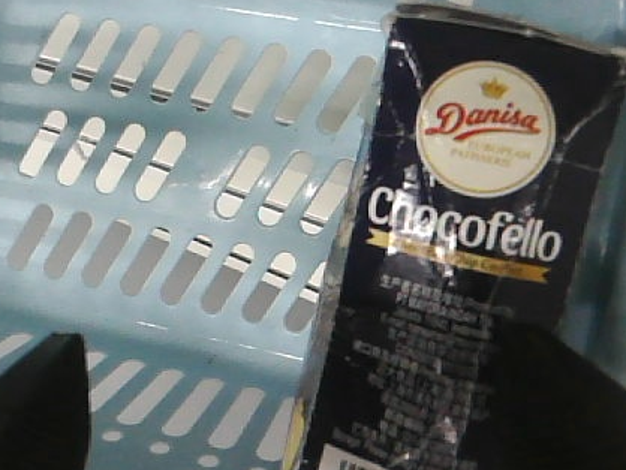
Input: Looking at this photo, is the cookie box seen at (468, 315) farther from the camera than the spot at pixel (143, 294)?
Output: no
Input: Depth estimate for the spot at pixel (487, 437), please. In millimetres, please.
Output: 128 mm
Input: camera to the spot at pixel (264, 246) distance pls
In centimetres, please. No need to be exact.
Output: 30 cm
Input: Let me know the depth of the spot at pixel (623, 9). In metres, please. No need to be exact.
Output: 0.14 m
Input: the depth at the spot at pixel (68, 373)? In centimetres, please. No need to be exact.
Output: 11 cm
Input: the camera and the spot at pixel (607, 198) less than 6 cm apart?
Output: no
